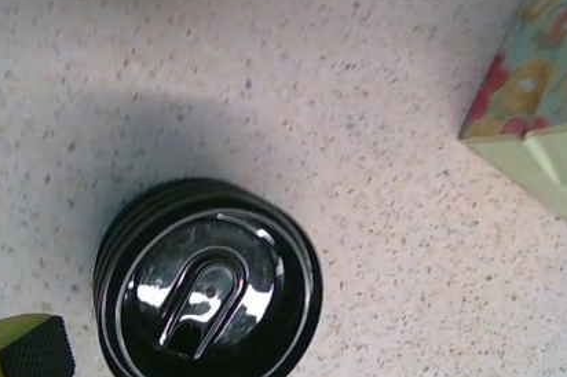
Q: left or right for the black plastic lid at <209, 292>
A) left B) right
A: A
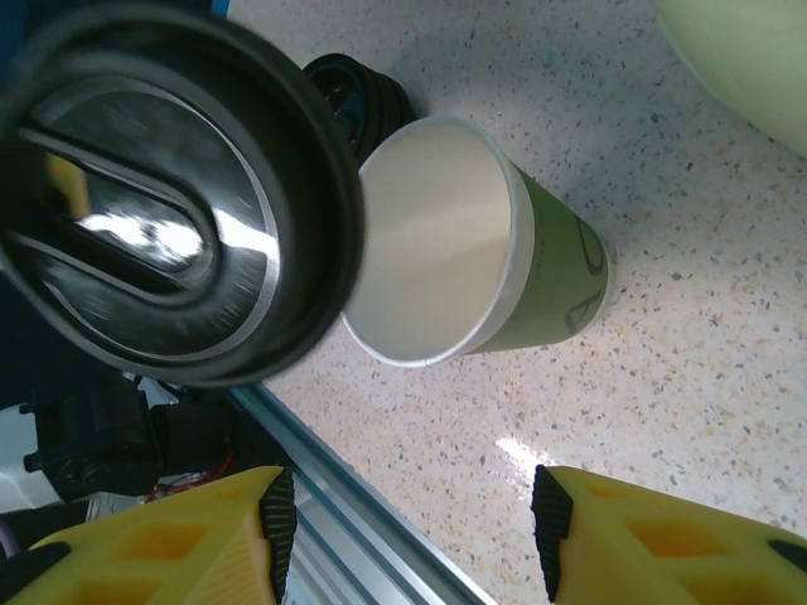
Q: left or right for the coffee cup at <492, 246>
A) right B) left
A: A
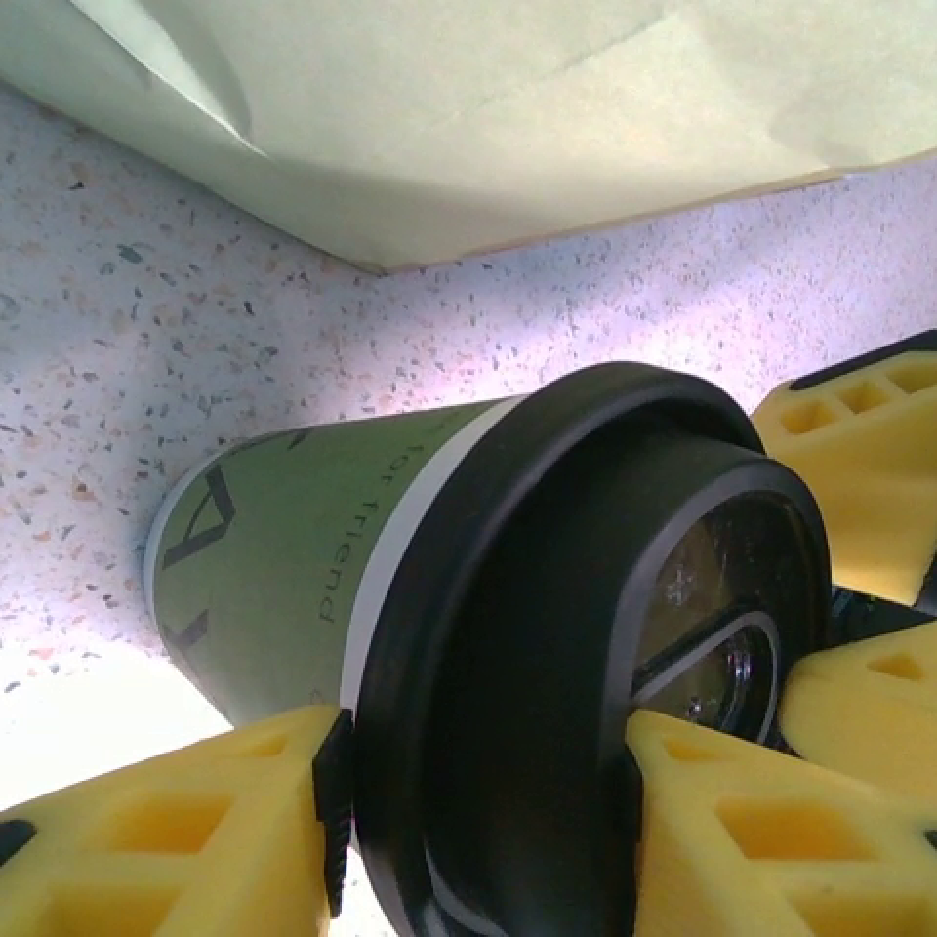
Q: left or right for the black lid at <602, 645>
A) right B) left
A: A
